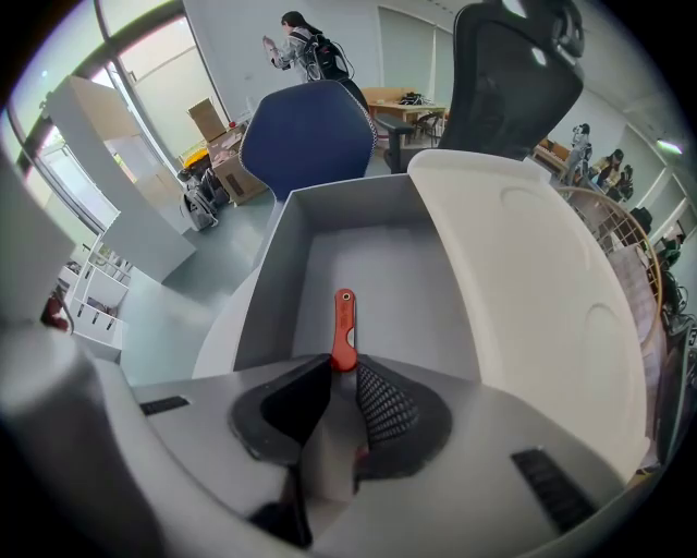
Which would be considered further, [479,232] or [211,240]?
[211,240]

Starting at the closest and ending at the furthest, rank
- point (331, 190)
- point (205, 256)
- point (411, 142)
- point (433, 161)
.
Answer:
point (433, 161)
point (331, 190)
point (205, 256)
point (411, 142)

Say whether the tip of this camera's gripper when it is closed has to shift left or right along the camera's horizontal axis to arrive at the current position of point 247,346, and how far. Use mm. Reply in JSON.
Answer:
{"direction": "left", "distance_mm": 47}

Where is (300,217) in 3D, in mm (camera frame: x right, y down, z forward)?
(-44, -56, 148)

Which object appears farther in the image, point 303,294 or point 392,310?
point 303,294

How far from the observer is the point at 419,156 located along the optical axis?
10.2cm

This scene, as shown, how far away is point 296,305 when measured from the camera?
13.1 centimetres

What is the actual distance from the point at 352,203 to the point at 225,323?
0.17m

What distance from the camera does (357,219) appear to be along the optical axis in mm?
157

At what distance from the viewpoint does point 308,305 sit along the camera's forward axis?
0.13 metres

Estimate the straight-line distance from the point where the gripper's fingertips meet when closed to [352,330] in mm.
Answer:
22

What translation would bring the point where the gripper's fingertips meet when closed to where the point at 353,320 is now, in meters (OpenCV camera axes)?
(0.012, -0.019, 0.019)

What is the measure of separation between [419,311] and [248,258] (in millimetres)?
1383

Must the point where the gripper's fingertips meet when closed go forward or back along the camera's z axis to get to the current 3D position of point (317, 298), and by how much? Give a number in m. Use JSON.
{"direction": "forward", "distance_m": 0.028}

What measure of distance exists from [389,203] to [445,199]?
0.06 metres

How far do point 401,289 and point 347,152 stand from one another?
0.54 metres

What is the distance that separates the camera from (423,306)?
0.367ft

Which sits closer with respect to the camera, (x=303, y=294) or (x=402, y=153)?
(x=303, y=294)

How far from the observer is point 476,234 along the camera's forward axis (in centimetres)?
7.2

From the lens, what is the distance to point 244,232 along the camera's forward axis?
4.393 feet

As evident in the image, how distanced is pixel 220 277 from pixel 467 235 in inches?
60.46

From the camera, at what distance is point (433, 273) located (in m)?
0.12

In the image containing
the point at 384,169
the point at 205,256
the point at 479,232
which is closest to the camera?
the point at 479,232

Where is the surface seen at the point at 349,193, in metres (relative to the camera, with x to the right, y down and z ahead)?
(0.002, -0.072, 0.134)

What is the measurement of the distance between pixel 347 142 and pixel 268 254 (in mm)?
533

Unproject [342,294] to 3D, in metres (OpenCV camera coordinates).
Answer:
(-0.003, 0.015, 0.134)

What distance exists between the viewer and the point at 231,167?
1204 mm
